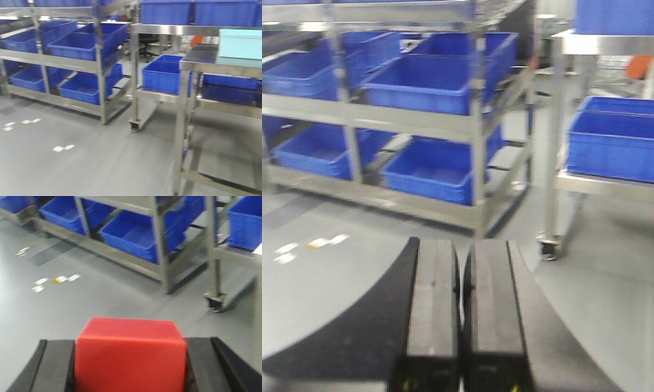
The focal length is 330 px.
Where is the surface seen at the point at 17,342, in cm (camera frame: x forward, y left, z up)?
(169.4, 57.1, -24.5)

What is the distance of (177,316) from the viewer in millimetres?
1663

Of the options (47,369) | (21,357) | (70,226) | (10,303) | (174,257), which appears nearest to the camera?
(47,369)

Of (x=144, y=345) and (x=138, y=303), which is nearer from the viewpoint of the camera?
(x=144, y=345)

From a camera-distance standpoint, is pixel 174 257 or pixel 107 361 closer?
pixel 107 361

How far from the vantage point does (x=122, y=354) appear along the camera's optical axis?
0.098 m

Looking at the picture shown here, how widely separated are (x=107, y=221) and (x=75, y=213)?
1.014 feet

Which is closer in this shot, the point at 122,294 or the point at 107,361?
the point at 107,361

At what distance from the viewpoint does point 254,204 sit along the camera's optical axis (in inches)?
59.81

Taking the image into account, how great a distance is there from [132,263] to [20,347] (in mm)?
740

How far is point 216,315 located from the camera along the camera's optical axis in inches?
63.86

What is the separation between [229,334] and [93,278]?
0.896 metres

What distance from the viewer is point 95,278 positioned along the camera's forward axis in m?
2.041

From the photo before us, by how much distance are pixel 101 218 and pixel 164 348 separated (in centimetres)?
217.6

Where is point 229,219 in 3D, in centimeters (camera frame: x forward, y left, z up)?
(136.0, -40.4, 30.6)

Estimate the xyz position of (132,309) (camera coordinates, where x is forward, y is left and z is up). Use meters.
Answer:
(1.758, -0.007, -0.083)

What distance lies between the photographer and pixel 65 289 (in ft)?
6.543

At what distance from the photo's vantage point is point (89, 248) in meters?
2.169

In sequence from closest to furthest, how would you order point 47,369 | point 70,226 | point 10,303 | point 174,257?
point 47,369, point 174,257, point 10,303, point 70,226

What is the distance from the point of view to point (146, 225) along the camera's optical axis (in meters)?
2.105

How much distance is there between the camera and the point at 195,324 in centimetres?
159.8

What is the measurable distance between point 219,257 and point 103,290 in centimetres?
75.2

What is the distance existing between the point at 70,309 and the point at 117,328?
1772 mm
